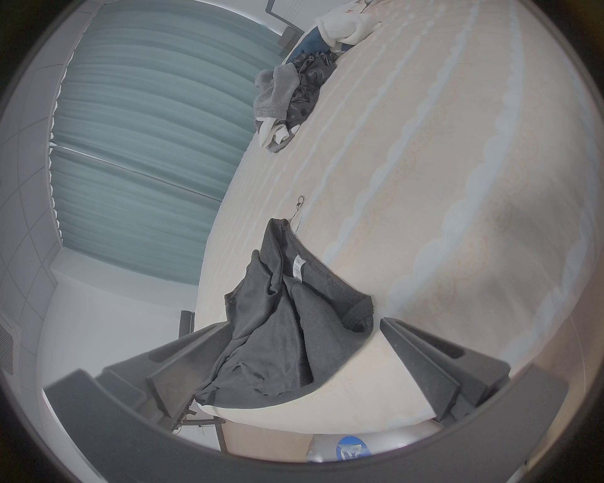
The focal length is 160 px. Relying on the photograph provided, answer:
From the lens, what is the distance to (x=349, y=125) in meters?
0.18

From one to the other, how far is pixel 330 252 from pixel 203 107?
66.82 inches

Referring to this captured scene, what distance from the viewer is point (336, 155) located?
0.19 metres

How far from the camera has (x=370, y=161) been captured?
0.473 feet

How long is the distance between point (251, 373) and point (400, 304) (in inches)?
8.22

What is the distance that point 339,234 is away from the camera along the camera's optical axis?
0.15 meters

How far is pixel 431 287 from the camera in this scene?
7.9 cm

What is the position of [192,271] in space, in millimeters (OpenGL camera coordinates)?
(-1658, -447, -2192)

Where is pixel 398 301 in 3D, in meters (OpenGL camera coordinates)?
(0.063, -0.039, -0.094)

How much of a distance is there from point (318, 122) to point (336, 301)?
29.3 centimetres

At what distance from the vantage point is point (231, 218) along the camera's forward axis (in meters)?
0.66

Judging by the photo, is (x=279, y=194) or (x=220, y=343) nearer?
(x=220, y=343)

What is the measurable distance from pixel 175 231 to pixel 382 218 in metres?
2.28

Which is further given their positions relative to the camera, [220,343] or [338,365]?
[338,365]

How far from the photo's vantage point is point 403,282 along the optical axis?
94 mm

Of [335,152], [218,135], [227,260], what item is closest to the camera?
[335,152]

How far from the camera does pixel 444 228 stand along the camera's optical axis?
80mm

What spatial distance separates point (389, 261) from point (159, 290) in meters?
2.95

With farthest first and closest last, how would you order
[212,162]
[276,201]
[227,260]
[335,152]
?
1. [212,162]
2. [227,260]
3. [276,201]
4. [335,152]

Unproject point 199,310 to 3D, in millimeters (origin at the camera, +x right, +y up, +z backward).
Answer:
(-636, -424, -868)

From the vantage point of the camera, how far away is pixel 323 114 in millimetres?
250

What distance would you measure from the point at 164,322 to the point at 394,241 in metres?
3.18

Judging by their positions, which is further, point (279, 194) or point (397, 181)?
point (279, 194)
